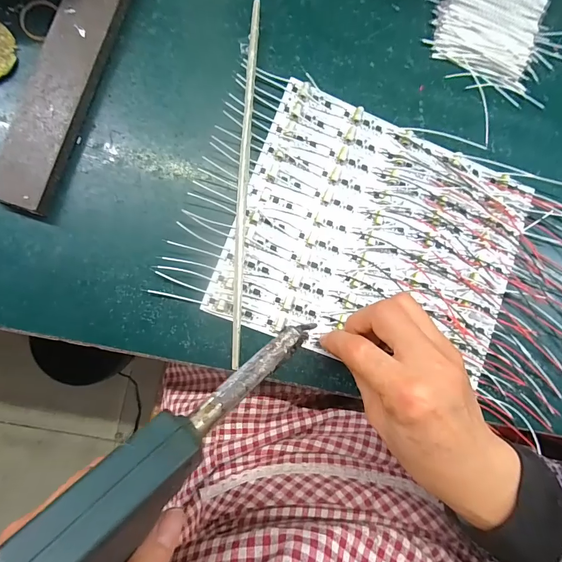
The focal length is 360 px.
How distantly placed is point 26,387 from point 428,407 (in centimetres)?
106.7

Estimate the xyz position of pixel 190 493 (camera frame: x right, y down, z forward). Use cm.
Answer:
(-8.1, 19.0, 31.7)

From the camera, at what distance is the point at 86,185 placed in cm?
25.5

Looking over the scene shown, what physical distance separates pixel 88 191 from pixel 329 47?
0.223 m

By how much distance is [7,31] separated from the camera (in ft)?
0.816

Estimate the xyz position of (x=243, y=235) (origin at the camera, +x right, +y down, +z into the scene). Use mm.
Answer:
(-28, -34, 260)

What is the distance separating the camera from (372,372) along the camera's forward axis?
20.8 cm

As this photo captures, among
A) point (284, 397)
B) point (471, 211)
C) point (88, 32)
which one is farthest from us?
point (284, 397)

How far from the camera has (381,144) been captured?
296 mm

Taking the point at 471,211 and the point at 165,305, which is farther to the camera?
the point at 471,211

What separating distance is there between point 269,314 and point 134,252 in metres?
0.110

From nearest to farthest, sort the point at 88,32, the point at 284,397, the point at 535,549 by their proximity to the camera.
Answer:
the point at 535,549, the point at 88,32, the point at 284,397

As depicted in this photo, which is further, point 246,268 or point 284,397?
point 284,397

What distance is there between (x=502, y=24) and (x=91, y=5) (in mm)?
329

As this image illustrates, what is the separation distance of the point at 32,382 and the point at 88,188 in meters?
0.916

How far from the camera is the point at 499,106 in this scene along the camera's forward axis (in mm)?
318

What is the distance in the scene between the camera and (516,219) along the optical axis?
0.304 meters

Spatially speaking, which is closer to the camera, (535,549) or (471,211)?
(535,549)

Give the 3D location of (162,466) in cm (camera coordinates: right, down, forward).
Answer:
(-5.1, 8.0, 15.2)

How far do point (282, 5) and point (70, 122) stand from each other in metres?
0.190

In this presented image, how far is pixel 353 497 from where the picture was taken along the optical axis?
28.2cm

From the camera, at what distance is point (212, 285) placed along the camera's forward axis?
26.4 centimetres

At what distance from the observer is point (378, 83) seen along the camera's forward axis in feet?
0.989
